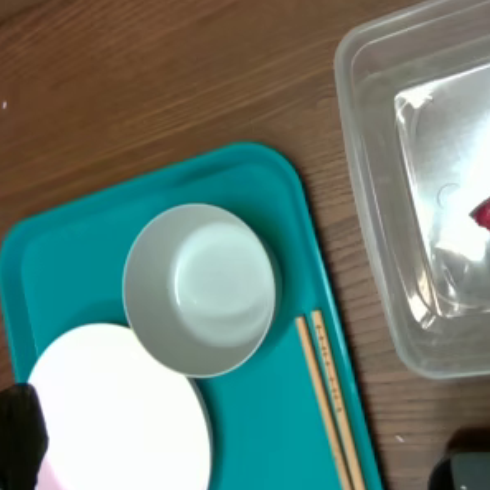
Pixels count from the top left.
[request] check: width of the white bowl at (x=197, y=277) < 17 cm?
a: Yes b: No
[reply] a
